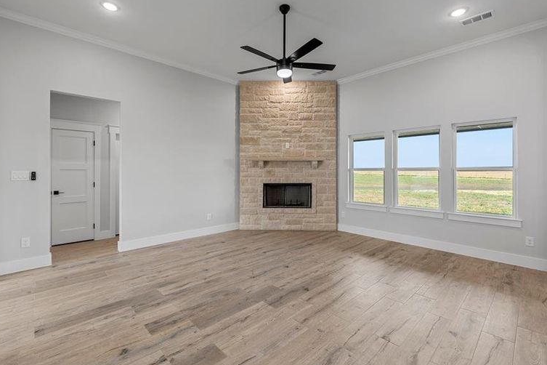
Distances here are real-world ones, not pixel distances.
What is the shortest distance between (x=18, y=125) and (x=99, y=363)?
3158mm

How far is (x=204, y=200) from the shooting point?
5241 mm

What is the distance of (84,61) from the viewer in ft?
12.2

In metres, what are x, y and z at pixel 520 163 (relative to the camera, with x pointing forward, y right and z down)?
(3.63, 3.32, -0.27)

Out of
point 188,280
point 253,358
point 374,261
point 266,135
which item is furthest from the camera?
point 266,135

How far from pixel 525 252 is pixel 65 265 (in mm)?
6081

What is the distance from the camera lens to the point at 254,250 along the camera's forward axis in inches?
166

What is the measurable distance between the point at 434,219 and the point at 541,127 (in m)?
1.81

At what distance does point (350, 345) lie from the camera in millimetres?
2007

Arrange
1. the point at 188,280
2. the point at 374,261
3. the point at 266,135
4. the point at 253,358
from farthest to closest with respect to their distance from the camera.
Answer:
the point at 266,135 → the point at 374,261 → the point at 188,280 → the point at 253,358

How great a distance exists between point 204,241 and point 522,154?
4.90 m

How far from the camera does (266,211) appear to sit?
18.7ft

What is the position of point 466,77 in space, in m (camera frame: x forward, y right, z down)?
(3.98, 2.90, -1.59)

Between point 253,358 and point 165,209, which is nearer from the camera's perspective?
point 253,358

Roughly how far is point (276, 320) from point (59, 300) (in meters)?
2.13

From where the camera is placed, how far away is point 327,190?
565 cm

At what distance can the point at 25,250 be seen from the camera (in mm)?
3397

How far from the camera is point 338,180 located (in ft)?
18.7

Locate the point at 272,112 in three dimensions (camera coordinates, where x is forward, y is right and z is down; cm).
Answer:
(560, -2, -150)

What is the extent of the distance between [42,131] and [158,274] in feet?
7.94

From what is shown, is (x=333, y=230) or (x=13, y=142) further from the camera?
(x=333, y=230)

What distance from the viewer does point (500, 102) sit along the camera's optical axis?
372 centimetres

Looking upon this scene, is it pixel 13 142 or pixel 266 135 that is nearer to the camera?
pixel 13 142
